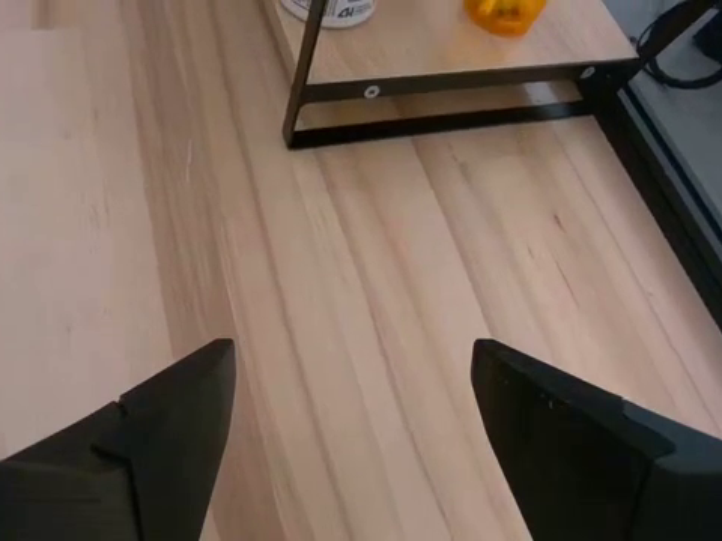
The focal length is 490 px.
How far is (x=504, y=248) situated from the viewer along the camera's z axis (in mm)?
264

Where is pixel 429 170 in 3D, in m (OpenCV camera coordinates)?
(0.037, -0.055, 0.272)

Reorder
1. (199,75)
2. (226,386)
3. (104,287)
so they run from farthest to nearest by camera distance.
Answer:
(199,75) → (104,287) → (226,386)

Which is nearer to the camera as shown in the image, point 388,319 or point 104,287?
point 104,287

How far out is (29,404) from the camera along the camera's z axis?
0.173 meters

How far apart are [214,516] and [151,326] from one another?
0.079 m

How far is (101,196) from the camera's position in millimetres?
216

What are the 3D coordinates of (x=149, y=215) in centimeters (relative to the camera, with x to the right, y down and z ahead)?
(-9.8, -2.6, 21.8)

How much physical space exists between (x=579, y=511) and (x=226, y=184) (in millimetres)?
204

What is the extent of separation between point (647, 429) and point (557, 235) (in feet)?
0.728

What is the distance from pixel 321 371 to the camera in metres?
0.210

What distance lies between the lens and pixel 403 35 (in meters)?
0.244

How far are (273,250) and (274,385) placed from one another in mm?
63

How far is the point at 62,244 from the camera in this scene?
0.662ft

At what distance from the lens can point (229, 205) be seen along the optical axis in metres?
0.231

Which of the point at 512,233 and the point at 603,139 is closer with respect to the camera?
the point at 512,233

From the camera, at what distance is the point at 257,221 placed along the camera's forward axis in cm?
23.2

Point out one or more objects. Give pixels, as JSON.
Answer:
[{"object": "orange cap", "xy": [503, 12]}]
